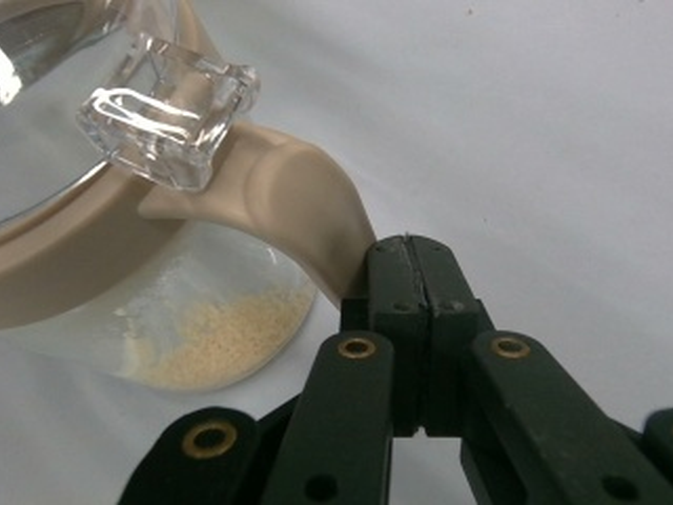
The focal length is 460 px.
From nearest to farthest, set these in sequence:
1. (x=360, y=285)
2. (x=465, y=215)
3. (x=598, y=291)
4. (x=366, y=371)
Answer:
(x=366, y=371), (x=360, y=285), (x=598, y=291), (x=465, y=215)

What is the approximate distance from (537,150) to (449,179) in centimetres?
3.4

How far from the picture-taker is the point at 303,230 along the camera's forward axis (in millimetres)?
66

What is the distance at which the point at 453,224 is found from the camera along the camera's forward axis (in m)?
0.158

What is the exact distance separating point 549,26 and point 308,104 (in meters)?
0.108

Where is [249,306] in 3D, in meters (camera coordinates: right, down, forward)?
(-0.029, 0.018, 0.155)

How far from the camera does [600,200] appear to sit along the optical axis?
149 mm

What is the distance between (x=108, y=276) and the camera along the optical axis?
8.0 centimetres

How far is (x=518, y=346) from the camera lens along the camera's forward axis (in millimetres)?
68

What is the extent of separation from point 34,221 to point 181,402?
0.320 ft

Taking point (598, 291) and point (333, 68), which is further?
point (333, 68)

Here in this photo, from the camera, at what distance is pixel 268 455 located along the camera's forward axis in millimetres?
57

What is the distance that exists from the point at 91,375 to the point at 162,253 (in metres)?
0.105

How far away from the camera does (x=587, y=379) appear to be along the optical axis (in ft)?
0.416

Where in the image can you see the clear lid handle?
[169,112]

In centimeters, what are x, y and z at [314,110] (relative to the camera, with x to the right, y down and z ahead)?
(-0.9, -6.0, 19.6)

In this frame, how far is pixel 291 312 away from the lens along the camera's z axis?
154 mm
